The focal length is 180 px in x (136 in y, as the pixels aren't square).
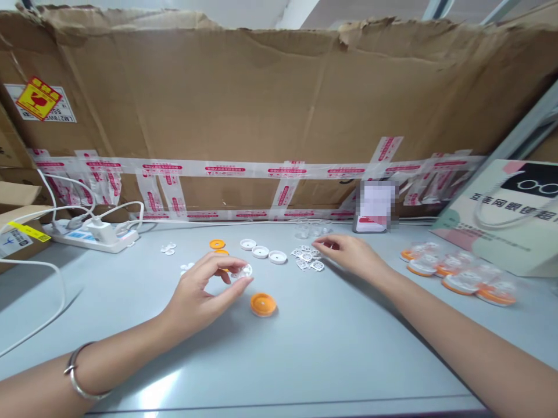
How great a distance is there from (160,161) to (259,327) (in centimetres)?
40.3

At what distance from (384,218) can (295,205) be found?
0.668ft

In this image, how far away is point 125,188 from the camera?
357mm

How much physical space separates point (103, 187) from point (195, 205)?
224 mm

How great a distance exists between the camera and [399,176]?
0.51 m

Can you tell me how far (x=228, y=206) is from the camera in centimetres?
46.2

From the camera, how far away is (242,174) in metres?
0.39

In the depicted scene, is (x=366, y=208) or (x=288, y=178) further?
(x=366, y=208)

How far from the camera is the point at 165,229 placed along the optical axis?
0.41 metres

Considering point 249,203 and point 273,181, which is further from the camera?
point 249,203

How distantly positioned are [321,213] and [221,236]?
0.981 ft

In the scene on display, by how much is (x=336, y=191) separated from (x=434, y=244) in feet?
0.73

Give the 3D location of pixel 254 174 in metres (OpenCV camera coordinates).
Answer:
(-0.054, -0.098, 0.396)

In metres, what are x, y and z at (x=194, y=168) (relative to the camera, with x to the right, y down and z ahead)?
(-0.178, -0.115, 0.356)

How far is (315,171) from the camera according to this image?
43.5 centimetres

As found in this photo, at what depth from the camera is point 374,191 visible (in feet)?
1.67

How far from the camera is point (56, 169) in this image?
0.960 ft

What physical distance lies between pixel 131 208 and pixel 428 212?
852mm

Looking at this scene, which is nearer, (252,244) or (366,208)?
(252,244)

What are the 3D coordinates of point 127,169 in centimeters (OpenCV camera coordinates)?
(-31.9, -11.4, 32.5)

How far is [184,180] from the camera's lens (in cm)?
37.0
